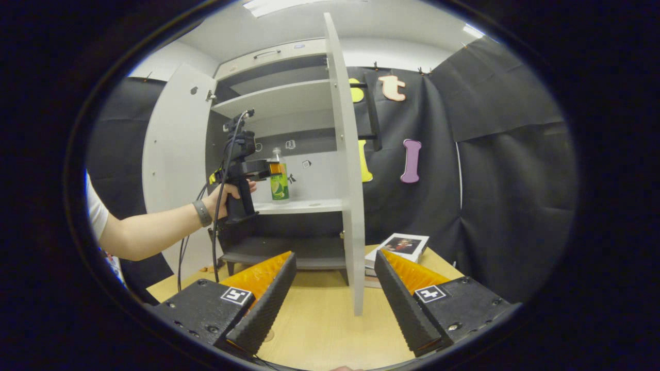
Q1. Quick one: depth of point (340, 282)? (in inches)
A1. Approx. 21.4 in.

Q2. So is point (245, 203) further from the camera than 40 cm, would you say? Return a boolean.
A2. False

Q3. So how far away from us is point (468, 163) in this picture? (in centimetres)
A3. Approx. 72.9 cm.

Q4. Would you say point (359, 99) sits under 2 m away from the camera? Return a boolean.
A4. True

